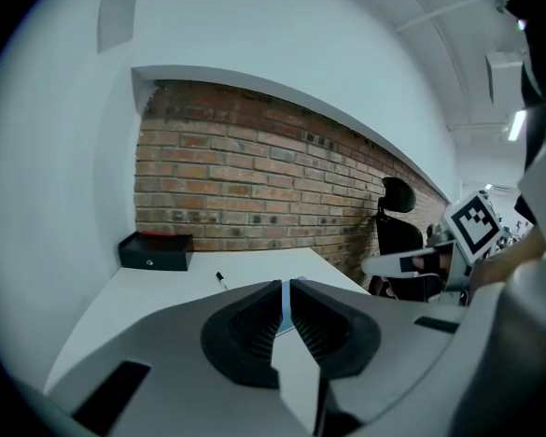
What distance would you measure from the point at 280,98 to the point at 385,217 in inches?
31.21

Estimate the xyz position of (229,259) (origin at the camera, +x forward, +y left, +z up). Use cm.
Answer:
(54.3, 17.4, -16.1)

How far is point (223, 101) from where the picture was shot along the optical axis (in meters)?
0.449

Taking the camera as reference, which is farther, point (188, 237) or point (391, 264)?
point (188, 237)

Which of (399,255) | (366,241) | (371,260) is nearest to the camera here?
(399,255)

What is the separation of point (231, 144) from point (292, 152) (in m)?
0.270

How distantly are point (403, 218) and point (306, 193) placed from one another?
49.44 inches

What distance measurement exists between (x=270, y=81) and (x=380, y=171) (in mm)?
930

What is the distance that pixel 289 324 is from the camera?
286mm

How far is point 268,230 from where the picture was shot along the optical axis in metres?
0.643

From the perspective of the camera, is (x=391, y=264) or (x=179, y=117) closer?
(x=391, y=264)

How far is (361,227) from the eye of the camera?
0.868 m

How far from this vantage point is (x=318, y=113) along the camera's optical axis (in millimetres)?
583

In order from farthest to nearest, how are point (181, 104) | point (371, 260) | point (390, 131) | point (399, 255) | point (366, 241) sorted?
point (366, 241) → point (390, 131) → point (181, 104) → point (371, 260) → point (399, 255)

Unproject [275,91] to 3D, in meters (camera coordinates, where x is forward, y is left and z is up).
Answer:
(0.422, -0.002, 0.478)

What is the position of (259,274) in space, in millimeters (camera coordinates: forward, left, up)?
(476, 50, -193)

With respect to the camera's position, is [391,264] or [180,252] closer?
[391,264]

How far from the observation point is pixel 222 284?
15.74 inches

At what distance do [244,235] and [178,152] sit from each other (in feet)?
1.393

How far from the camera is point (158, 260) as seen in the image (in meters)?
0.381

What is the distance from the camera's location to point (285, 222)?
662mm

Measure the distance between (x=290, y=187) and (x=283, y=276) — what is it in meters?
0.385

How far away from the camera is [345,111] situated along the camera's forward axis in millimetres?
467
